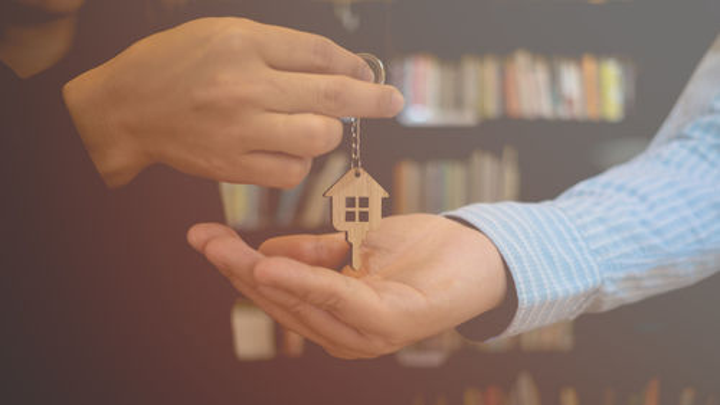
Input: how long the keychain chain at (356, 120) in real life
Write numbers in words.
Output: Six centimetres.
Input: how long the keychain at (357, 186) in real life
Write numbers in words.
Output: Eleven centimetres.
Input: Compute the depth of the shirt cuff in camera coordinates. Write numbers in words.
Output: Thirty-nine centimetres.
